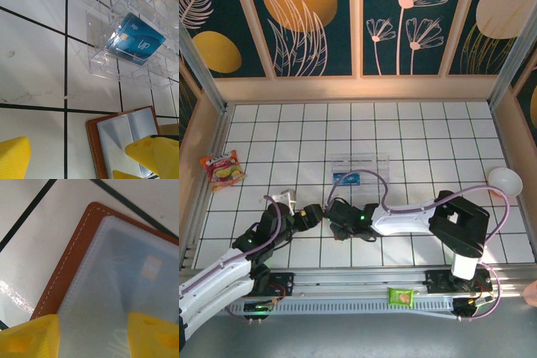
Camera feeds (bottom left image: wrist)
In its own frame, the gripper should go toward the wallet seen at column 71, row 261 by 1 centimetre to the left and 2 centimetres up.
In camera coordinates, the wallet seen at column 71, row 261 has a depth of 11 centimetres.
